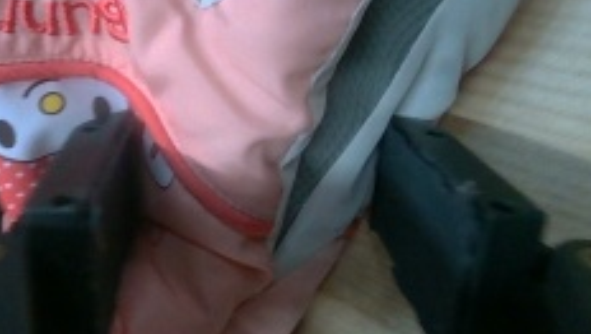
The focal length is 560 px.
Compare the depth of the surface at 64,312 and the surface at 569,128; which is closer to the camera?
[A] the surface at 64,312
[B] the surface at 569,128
[A] the surface at 64,312
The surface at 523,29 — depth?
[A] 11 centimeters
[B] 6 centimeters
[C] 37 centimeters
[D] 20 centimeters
[A] 11 centimeters
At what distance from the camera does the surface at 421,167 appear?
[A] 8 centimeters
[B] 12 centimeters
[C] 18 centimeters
[A] 8 centimeters
